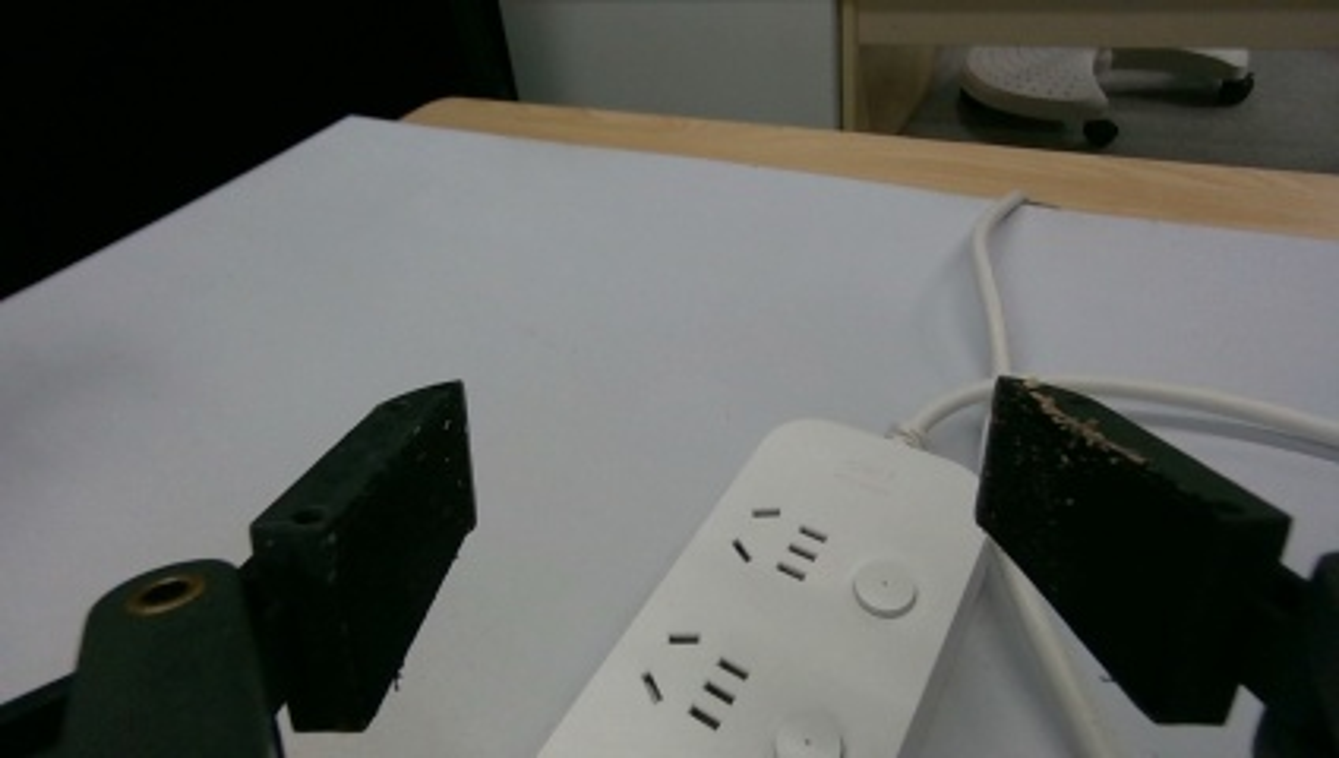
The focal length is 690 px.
If you cut the photo in half but wanted to keep the round button at (885, 585), which half would you throw away, left or right?
Answer: left
With pixel columns counted from the left edge, is the round button at (885, 585)'s column minus the centre column negative or positive?
Answer: positive
